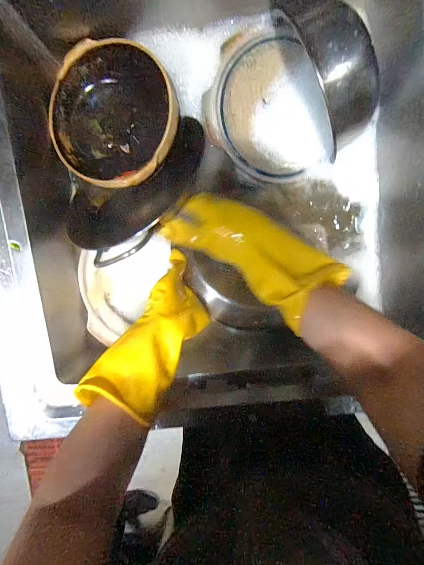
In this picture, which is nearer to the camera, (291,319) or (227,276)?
(291,319)

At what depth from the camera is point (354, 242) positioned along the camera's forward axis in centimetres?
47.4

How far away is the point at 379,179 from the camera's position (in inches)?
17.32

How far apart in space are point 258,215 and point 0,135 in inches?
13.38

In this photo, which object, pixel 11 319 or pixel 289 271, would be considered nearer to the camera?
pixel 289 271

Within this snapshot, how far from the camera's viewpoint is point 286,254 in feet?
1.06

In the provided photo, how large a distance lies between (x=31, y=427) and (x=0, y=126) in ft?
1.30

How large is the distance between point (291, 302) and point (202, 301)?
0.473 ft

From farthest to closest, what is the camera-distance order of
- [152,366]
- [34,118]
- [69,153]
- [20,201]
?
[69,153]
[34,118]
[20,201]
[152,366]

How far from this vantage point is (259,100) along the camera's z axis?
44.8 cm

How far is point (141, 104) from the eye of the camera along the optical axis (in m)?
0.45

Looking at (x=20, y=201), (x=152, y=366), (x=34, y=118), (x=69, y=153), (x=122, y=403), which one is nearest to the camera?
(x=122, y=403)

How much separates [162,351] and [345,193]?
392 millimetres

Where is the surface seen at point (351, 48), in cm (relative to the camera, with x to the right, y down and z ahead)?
(17.3, -29.2, 34.4)

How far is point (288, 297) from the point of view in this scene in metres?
0.31

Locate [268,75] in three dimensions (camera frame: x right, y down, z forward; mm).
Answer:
(92, -334, 444)

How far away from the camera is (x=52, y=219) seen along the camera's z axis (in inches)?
16.41

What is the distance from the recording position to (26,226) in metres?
0.36

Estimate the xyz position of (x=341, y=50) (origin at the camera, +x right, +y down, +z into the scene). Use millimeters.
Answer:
(161, -287, 342)

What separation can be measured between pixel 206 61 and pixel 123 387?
1.585 ft

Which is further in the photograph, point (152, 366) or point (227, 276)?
point (227, 276)

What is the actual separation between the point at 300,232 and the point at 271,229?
14.6 cm

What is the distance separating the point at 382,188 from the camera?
437 millimetres
